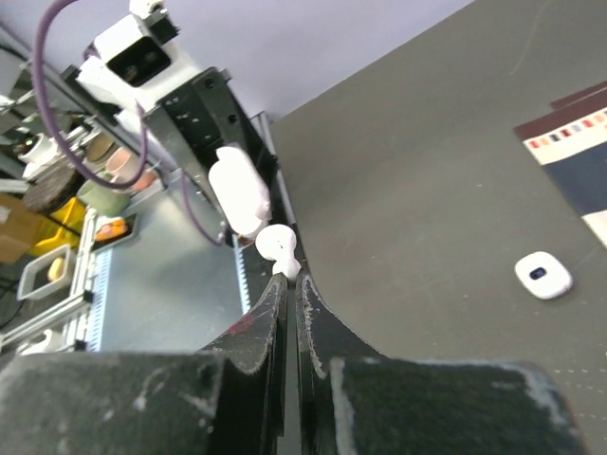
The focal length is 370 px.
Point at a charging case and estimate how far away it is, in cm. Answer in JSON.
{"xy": [542, 274], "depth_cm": 41.9}
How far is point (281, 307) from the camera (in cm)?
10.6
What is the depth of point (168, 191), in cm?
90.8
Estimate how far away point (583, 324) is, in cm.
39.8
